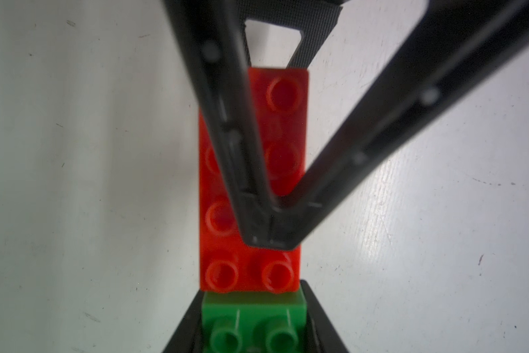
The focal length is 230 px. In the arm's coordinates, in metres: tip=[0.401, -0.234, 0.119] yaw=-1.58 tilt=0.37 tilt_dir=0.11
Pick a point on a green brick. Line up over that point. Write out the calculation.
Green brick: at (252, 323)
Spot straight below the gripper: (257, 291)
Error right in the picture ≈ 0.000 m
Error up in the picture ≈ 0.008 m, ignoring height (the point only appears below the landing spot because of the viewpoint)
Picture right, in the arm's axes = (cos(yaw), sin(yaw)) = (cos(-1.58), sin(-1.58)) = (-0.009, -1.000)
Picture up, in the arm's axes = (-sin(yaw), cos(yaw)) = (1.000, -0.009)
Move = error right * picture right + error up * picture up = 0.000 * (-0.009, -1.000) + 0.008 * (1.000, -0.009) = (0.008, 0.000) m
New position = tip + move = (0.401, -0.234) + (0.008, 0.000) = (0.409, -0.234) m
Distance to move = sqrt(0.008^2 + 0.000^2) = 0.008 m
Lined up already (within 0.02 m)? 0.008 < 0.02, so yes
